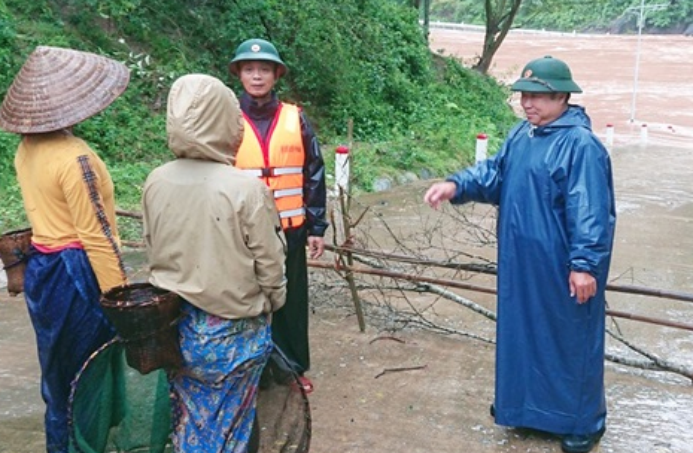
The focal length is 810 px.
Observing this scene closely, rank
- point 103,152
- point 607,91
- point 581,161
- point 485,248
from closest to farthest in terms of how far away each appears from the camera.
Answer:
1. point 581,161
2. point 485,248
3. point 103,152
4. point 607,91

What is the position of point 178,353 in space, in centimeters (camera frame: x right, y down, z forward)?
(-54, 41, 259)

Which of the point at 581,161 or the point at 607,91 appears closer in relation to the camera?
the point at 581,161

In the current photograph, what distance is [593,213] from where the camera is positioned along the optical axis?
3.44 metres

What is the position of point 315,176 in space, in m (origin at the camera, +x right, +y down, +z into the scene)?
(-0.16, -0.25, 4.13)

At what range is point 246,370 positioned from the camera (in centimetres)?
266

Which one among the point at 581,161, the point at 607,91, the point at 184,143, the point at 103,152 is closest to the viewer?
the point at 184,143

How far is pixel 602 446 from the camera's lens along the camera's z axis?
3864 mm

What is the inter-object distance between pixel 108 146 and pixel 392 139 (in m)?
5.67

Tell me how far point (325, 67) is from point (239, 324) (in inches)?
461

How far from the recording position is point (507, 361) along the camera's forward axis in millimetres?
3812

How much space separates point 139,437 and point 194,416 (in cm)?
62

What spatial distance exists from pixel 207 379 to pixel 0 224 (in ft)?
16.5

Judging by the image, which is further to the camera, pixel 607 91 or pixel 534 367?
pixel 607 91

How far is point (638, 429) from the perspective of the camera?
4.06 meters

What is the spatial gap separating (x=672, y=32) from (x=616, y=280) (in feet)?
186

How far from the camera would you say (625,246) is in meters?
8.75

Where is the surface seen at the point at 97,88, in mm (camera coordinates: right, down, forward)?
(-893, -494, 2955)

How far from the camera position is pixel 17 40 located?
10581 mm

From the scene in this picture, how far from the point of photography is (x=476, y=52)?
126 ft

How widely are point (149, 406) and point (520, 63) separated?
120 ft

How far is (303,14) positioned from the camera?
14859 millimetres

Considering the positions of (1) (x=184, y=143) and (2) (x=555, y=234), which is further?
(2) (x=555, y=234)
